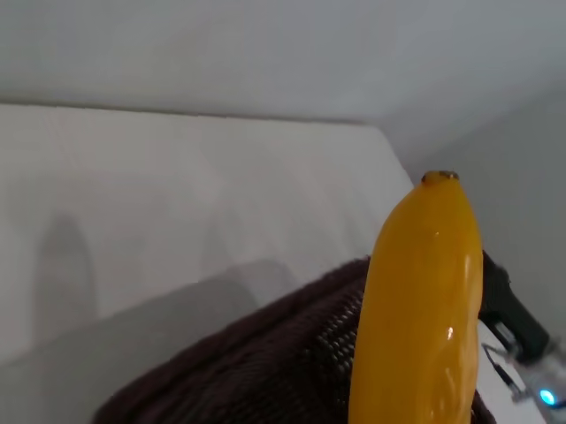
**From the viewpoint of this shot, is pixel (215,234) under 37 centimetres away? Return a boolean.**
False

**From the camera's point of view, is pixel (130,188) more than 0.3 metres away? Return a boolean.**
True

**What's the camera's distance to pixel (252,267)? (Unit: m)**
Approx. 0.54 metres.

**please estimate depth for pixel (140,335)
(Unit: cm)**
Approx. 41 centimetres.

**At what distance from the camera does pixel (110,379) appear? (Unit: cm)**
Approx. 38 centimetres.

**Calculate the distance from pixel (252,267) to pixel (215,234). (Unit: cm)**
Approx. 5 centimetres.

